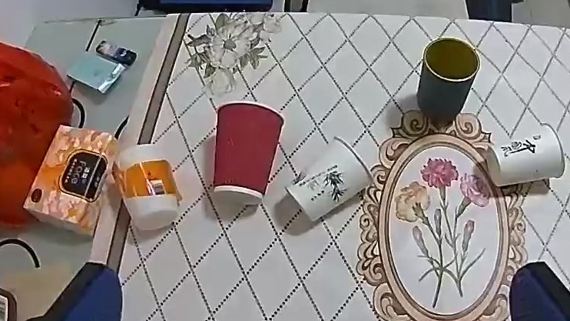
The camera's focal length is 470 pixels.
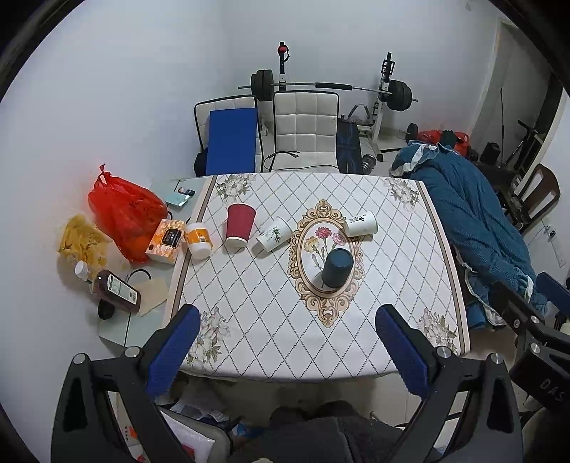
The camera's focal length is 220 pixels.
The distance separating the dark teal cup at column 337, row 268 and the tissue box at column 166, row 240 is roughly 498 mm.
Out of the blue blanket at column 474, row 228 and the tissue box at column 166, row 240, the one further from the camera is the blue blanket.
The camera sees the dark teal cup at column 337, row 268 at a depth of 487 mm.
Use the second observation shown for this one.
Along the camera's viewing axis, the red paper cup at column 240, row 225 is 607 mm out.
